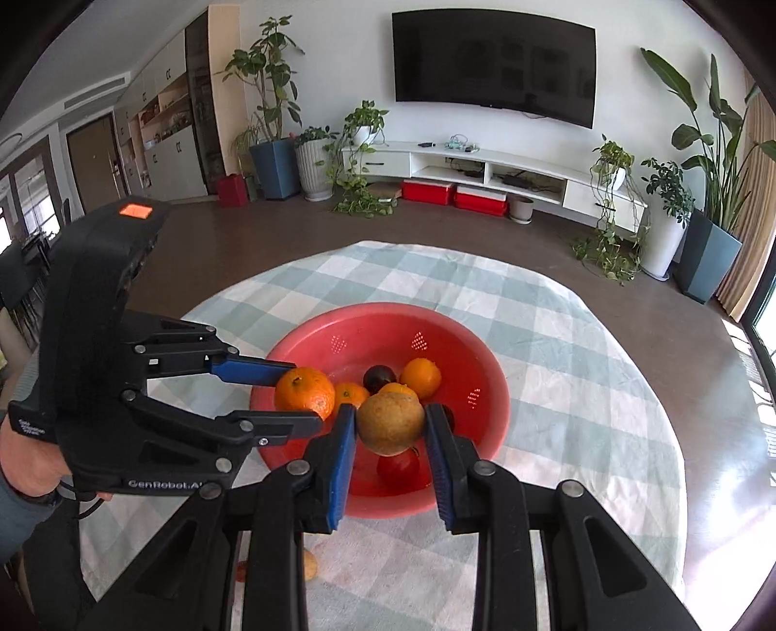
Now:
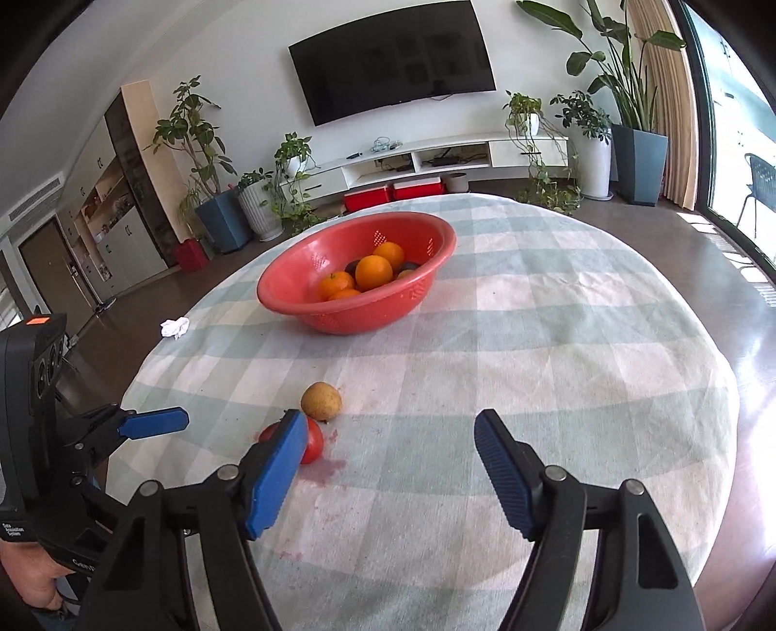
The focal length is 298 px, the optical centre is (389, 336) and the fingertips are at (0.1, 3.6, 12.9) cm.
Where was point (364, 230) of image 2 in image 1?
[405, 325]
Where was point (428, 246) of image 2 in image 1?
[471, 395]
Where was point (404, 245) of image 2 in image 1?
[444, 371]
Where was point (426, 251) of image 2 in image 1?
[467, 399]
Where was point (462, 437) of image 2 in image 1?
out of view
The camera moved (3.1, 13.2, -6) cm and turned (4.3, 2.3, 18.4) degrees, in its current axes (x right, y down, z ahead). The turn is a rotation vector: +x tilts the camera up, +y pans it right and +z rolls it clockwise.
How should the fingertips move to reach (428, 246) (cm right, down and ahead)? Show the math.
Same point in image 1: (471, 395)
Lens distortion: small
Corrected for the turn = (471, 395) rotated by (-4.3, -2.3, -18.4) degrees = (477, 390)
Parallax in y = 390 - 246 = 144 px
Pixels from centre = 390 - 336 = 54 px
Depth = (focal length × move down - pixels from centre × move ahead) / parallax = (298 × 13.2 - 54 × (-6)) / 144 = (3933.6 - (-324)) / 144 = 4257.6 / 144 = 29.6 cm
Right of the camera ≈ 4.1 cm
Down from the camera ≈ -9.3 cm
From the fingertips = (right, down, depth) - fingertips = (4.1, -9.3, 29.6) - (0.1, 3.6, 12.9) = (4.0, -12.9, 16.7) cm
Between the fingers? no
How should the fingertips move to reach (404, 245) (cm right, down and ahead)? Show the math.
Same point in image 1: (444, 371)
Lens distortion: small
Corrected for the turn = (444, 371) rotated by (-4.3, -2.3, -18.4) degrees = (444, 376)
Parallax in y = 376 - 245 = 131 px
Pixels from centre = 376 - 336 = 40 px
Depth = (focal length × move down - pixels from centre × move ahead) / parallax = (298 × 13.2 - 40 × (-6)) / 131 = (3933.6 - (-240)) / 131 = 4173.6 / 131 = 31.9 cm
Right of the camera ≈ 1.7 cm
Down from the camera ≈ -10.1 cm
From the fingertips = (right, down, depth) - fingertips = (1.7, -10.1, 31.9) - (0.1, 3.6, 12.9) = (1.6, -13.7, 19.0) cm
Between the fingers? no
